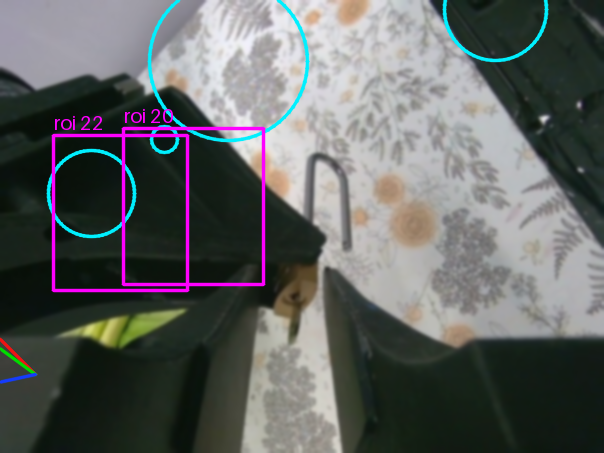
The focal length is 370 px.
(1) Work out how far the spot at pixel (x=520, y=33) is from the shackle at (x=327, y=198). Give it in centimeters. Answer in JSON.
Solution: {"estimate_cm": 21.9}
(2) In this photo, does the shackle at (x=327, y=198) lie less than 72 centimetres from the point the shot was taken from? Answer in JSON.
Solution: {"estimate": true}
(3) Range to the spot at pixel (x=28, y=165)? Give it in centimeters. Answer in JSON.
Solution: {"estimate_cm": 10.3}
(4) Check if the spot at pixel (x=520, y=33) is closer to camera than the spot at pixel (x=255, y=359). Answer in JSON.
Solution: {"estimate": false}
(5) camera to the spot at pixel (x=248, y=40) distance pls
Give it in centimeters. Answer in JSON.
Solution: {"estimate_cm": 50.7}
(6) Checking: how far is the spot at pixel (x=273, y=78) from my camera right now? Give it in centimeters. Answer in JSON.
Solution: {"estimate_cm": 46.6}
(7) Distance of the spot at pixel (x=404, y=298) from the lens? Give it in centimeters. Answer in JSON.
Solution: {"estimate_cm": 32.2}
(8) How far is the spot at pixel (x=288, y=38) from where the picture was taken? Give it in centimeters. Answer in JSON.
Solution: {"estimate_cm": 46.2}
